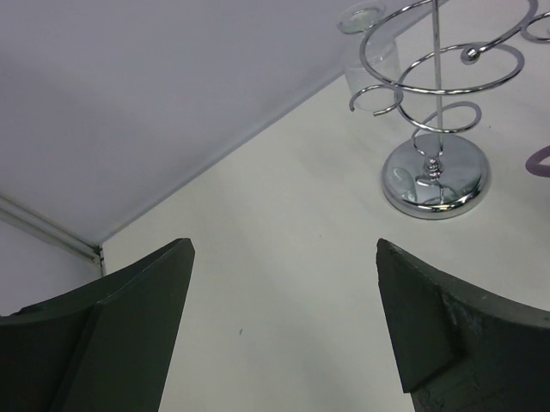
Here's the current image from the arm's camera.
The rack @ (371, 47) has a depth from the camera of 36.8 cm.
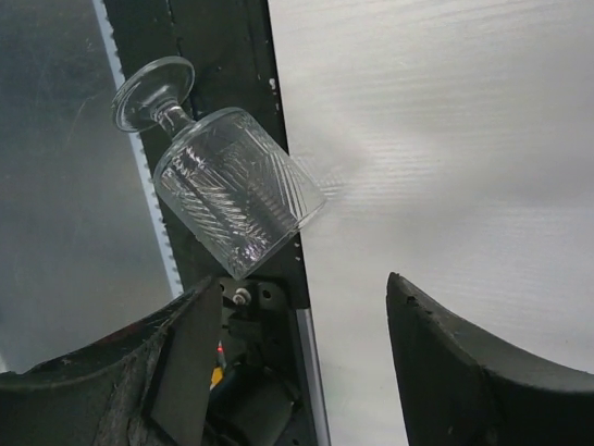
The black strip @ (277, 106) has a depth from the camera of 24.9 cm.
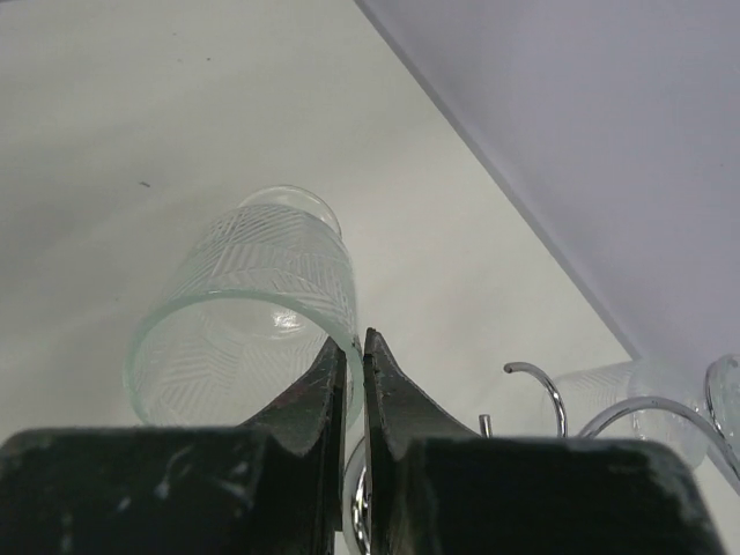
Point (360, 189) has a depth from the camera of 47.6 cm.
